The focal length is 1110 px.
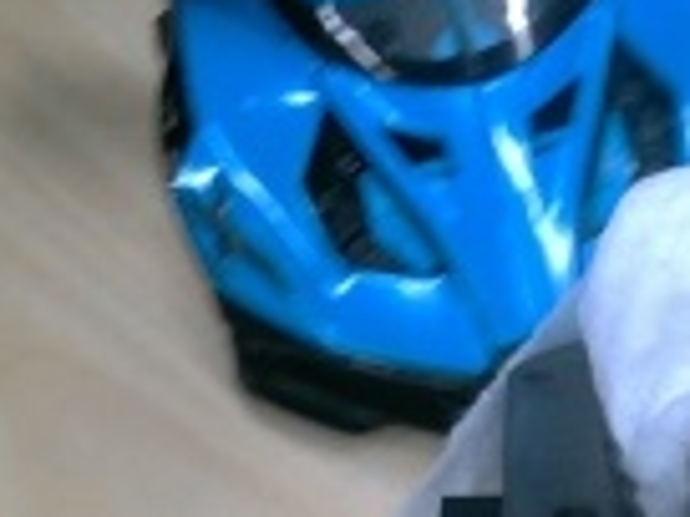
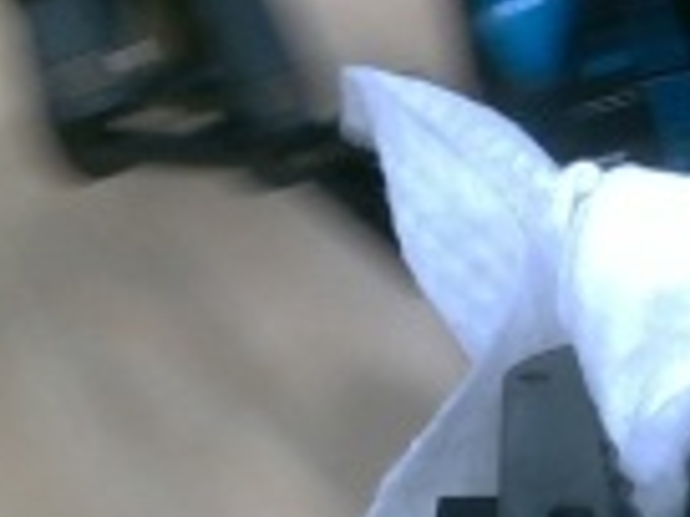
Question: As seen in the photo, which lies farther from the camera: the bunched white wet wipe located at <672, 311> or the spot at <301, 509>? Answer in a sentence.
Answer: When the bunched white wet wipe located at <672, 311> and the spot at <301, 509> are compared by camera distance, the farther is the spot at <301, 509>.

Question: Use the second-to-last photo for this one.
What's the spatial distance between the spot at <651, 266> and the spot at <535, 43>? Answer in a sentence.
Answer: The 3D distance between the spot at <651, 266> and the spot at <535, 43> comes to 41 millimetres.

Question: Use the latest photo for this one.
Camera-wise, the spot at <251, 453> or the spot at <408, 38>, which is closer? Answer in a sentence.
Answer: When the spot at <251, 453> and the spot at <408, 38> are compared by distance to the camera, the closer is the spot at <251, 453>.

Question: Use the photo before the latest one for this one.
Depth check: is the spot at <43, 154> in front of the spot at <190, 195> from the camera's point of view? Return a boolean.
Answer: False

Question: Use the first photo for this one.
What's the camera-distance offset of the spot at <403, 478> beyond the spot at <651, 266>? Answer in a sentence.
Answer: From the viewpoint, the spot at <403, 478> is farther than the spot at <651, 266> by approximately 38 millimetres.

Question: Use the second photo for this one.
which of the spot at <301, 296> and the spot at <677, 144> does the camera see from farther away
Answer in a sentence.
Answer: From the camera's viewpoint, the farther of the spot at <301, 296> and the spot at <677, 144> is the spot at <301, 296>.

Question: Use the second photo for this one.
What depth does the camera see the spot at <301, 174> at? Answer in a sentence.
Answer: The spot at <301, 174> has a depth from the camera of 137 millimetres.

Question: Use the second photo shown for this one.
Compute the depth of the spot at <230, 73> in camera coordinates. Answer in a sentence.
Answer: The image puts the spot at <230, 73> at a depth of 137 millimetres.

